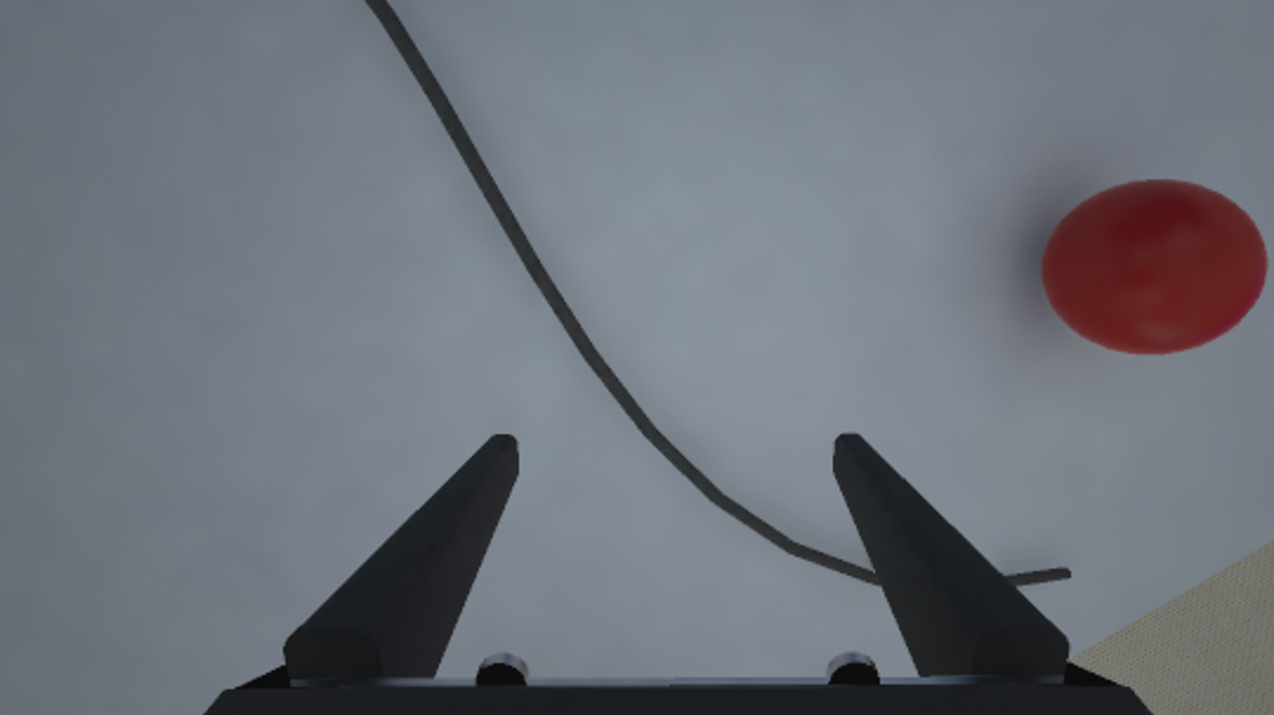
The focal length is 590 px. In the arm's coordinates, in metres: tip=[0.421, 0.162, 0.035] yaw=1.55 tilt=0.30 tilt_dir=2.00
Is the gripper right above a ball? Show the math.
Ball: at (1154, 267)
Spot straight below the gripper: (604, 359)
Gap right in the picture ≈ 0.177 m
Gap up in the picture ≈ 0.032 m
Picture right, in the arm's axes = (cos(yaw), sin(yaw)) = (cos(1.55), sin(1.55)) = (0.021, 1.000)
Picture up, in the arm's axes = (-sin(yaw), cos(yaw)) = (-1.000, 0.021)
Move = gap right × picture right + gap up × picture up = 0.177 × (0.021, 1.000) + 0.032 × (-1.000, 0.021) = (-0.028, 0.178) m
Target = tip + move = (0.421, 0.162) + (-0.028, 0.178) = (0.393, 0.340) m
Length of the move = √((-0.028)² + 0.178²) = 0.180 m
Lined up (within 0.02 m)? 0.180 ≥ 0.02, so no
